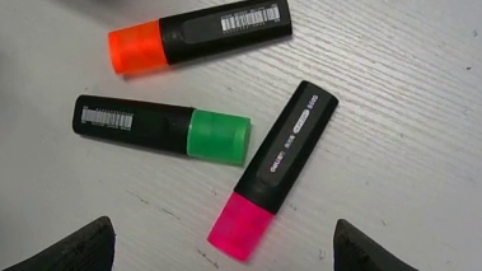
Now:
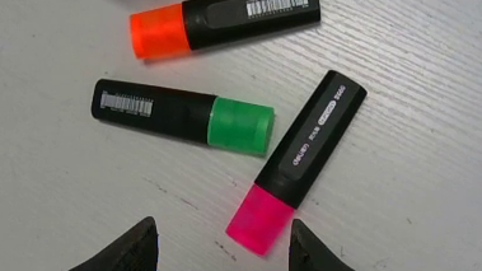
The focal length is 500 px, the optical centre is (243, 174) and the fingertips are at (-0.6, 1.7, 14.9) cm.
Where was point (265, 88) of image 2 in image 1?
[242, 100]
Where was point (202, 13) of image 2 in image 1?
[179, 29]
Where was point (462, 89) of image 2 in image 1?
[427, 96]
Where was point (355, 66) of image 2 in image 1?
[326, 77]
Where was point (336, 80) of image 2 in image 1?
[309, 90]
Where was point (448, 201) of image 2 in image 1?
[419, 202]
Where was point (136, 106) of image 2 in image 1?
[117, 120]
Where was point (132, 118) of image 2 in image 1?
[113, 132]
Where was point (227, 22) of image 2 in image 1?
[202, 37]
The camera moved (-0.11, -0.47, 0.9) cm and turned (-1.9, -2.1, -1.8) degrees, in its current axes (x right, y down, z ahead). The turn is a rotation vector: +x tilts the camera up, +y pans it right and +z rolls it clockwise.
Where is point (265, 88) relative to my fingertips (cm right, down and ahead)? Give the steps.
Same point in image 1: (242, 100)
Lens distortion: small
Without the rotation = (242, 100) rotated by (1.9, 2.1, 1.8) degrees = (263, 83)
Parallax in y = 83 - 88 = -5 px, too small to triangulate
Depth by eye: about 27.9 cm
Right of the camera = (x - centre x) * depth / focal length = (265 - 243) * 27.9 / 500 = 1.2 cm
Down from the camera = (y - centre y) * depth / focal length = (88 - 174) * 27.9 / 500 = -4.8 cm
Offset = (right, down, depth) - fingertips = (1.2, -4.8, 27.9) - (-0.6, 1.7, 14.9) = (1.8, -6.5, 13.0) cm
Between the fingers? no
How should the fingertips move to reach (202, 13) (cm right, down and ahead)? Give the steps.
Same point in image 1: (179, 29)
Lens distortion: small
Without the rotation = (179, 29) rotated by (1.9, 2.1, 1.8) degrees = (202, 10)
Parallax in y = 10 - 13 = -3 px, too small to triangulate
Depth by eye: about 26.7 cm
Right of the camera = (x - centre x) * depth / focal length = (202 - 243) * 26.7 / 500 = -2.2 cm
Down from the camera = (y - centre y) * depth / focal length = (13 - 174) * 26.7 / 500 = -8.6 cm
Offset = (right, down, depth) - fingertips = (-2.2, -8.6, 26.7) - (-0.6, 1.7, 14.9) = (-1.6, -10.3, 11.8) cm
Between the fingers? no
